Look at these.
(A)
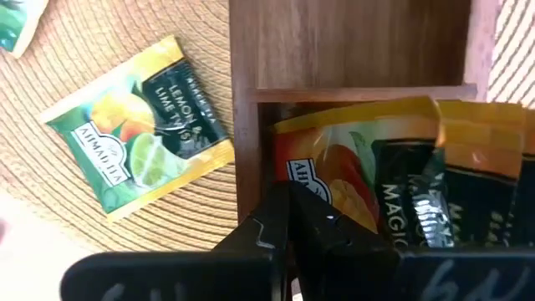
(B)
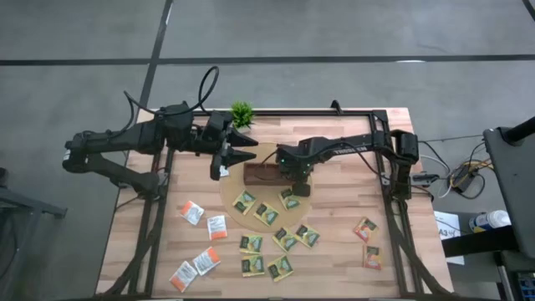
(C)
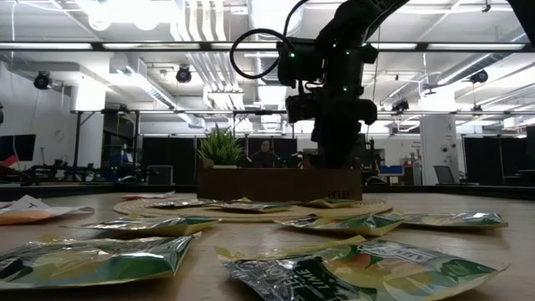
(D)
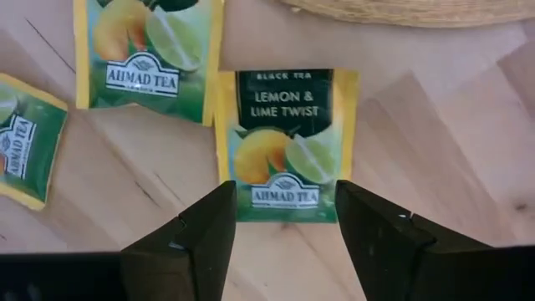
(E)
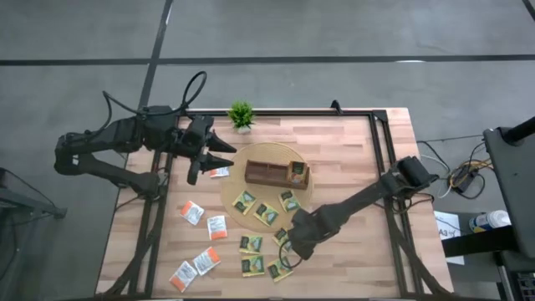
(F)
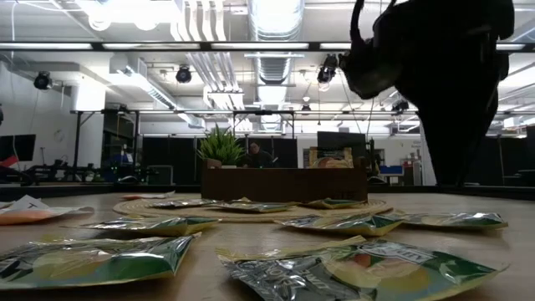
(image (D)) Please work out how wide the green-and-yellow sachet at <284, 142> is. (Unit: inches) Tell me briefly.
Width-wise, the green-and-yellow sachet at <284, 142> comes in at 2.5 inches.
